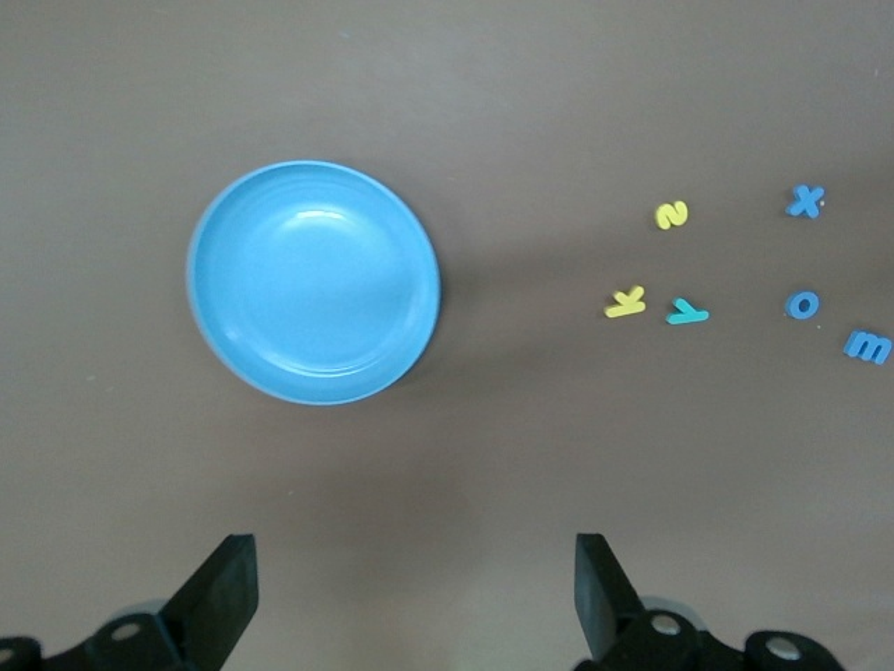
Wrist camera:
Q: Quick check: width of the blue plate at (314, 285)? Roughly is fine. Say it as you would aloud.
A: one hundred ninety-seven millimetres
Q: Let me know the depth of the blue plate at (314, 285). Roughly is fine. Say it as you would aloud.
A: four hundred forty-six millimetres
